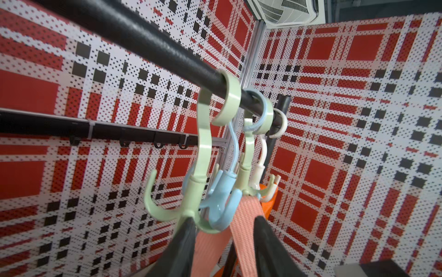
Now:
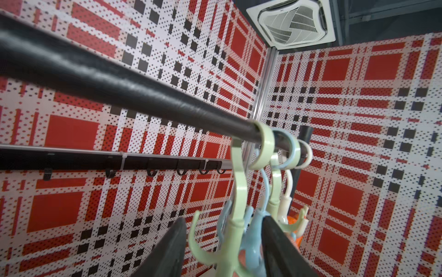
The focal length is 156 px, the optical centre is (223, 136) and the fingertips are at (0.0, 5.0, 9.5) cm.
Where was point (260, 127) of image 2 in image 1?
[226, 77]
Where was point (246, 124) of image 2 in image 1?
[214, 74]
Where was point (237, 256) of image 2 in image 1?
[197, 210]
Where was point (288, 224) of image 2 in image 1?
[259, 190]
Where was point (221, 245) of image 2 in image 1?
[182, 202]
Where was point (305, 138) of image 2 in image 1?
[283, 109]
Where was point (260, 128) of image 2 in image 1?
[226, 78]
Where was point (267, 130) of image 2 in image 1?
[233, 82]
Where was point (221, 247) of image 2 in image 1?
[182, 204]
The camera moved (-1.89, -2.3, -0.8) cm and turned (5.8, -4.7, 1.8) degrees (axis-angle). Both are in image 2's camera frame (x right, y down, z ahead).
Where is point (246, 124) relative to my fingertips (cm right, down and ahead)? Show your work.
Match in image 1: (214, 74)
Lens distortion: small
Without the rotation = (214, 74) rotated by (-5.8, 4.7, -1.8) degrees = (225, 92)
Parallax in y = 92 − 124 = -32 px
Pixels from centre = 92 − 136 = -44 px
Depth = (focal length × move down − pixels from centre × move ahead) / parallax = (156 × (-2.3) − (-44) × (-0.8)) / (-32) = (-358.8 − 35.2) / (-32) = -394 / (-32) = 12.3 cm
Right of the camera = (x − centre x) × depth / focal length = (246 − 223) × 12.3 / 156 = 1.8 cm
Down from the camera = (y − centre y) × depth / focal length = (124 − 136) × 12.3 / 156 = -0.9 cm
Offset = (right, down, depth) − fingertips = (1.8, -0.9, 12.3) − (0.0, 5.0, 9.5) = (1.8, -5.9, 2.8) cm
If I closed now, would that point be between the fingertips? no
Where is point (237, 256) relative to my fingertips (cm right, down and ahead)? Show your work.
Match in image 1: (197, 210)
Lens distortion: small, but non-square pixels can throw off triangulation
Depth by eye ≈ 13.1 cm
Right of the camera ≈ 1.2 cm
Down from the camera ≈ 9.4 cm
Offset = (right, down, depth) − fingertips = (1.2, 9.4, 13.1) − (0.0, 5.0, 9.5) = (1.2, 4.4, 3.6) cm
If I closed now, would that point be between the fingertips? no
